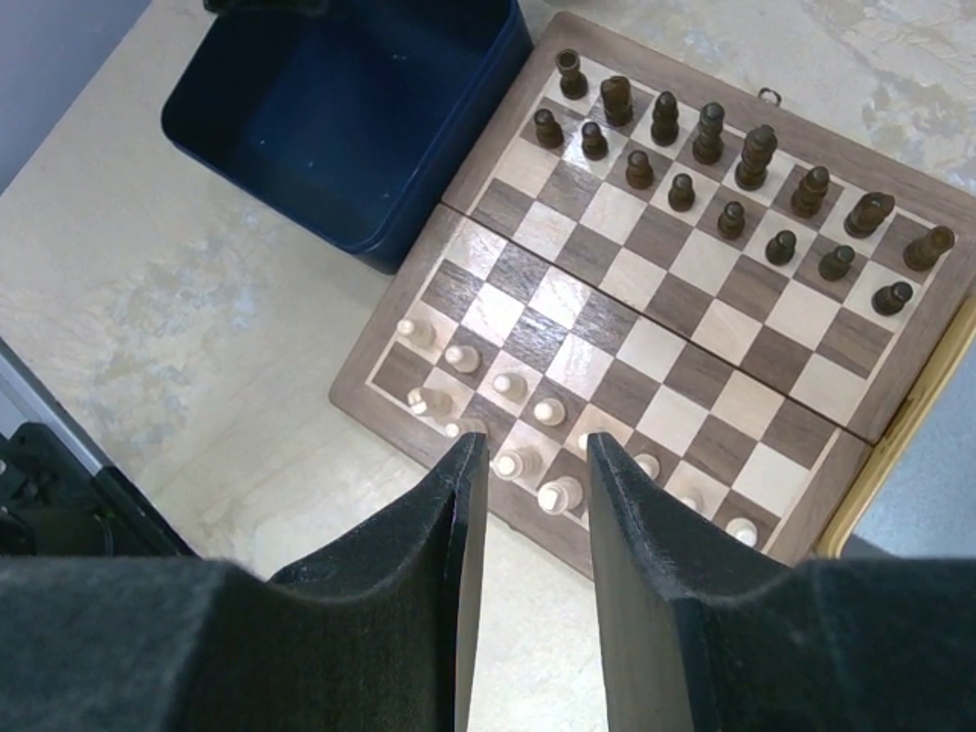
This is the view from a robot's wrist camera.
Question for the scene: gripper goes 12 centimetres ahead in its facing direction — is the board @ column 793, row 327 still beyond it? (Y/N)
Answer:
Y.
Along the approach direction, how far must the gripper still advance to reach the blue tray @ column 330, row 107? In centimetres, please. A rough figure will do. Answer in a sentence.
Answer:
Measured along the approach axis, the fingertips are short of the blue tray @ column 330, row 107 by 35 centimetres.
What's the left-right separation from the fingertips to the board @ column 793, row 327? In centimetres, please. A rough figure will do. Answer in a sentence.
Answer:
The sideways correction needed to align the end effector with the board @ column 793, row 327 is 14 centimetres to the right.
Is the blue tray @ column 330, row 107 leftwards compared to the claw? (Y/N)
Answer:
Y.
